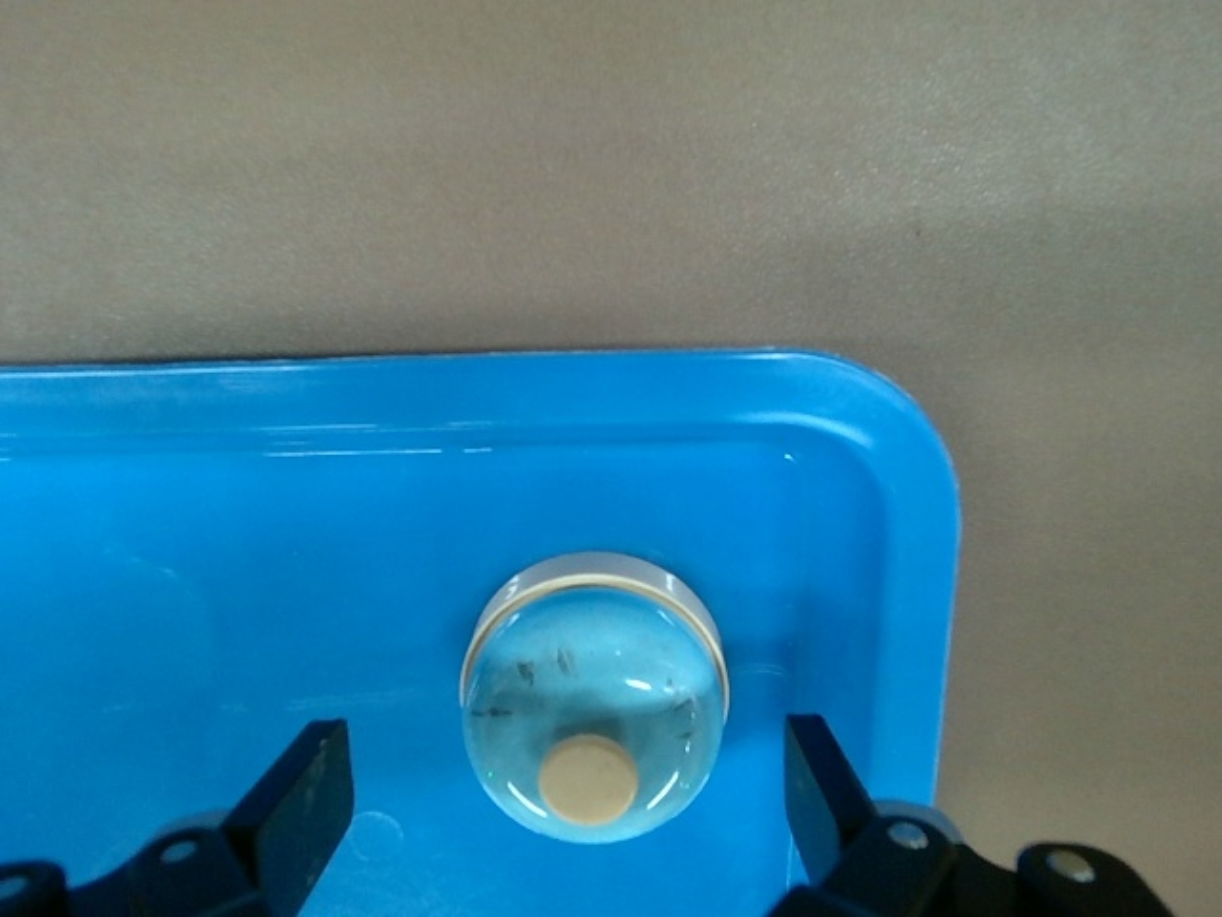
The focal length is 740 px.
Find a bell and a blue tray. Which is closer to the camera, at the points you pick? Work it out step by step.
Bell: pixel (596, 696), depth ≈ 14.8 cm
Blue tray: pixel (231, 556), depth ≈ 18.1 cm
Comparison: 14.8 < 18.1
Answer: bell
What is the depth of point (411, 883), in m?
0.203
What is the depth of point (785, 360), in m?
0.137
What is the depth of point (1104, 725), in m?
0.190
